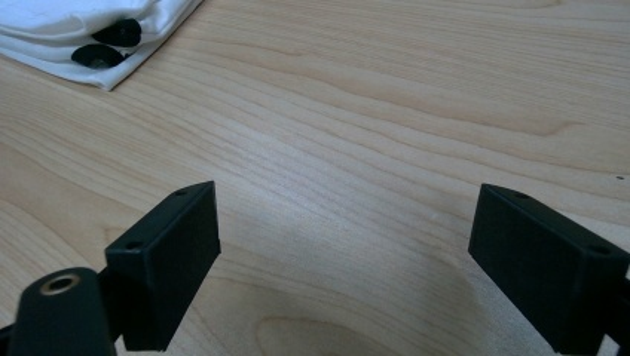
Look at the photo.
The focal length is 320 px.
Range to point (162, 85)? 18.0 cm
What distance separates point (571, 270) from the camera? 6.3 cm
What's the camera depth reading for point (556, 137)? 13.2 cm
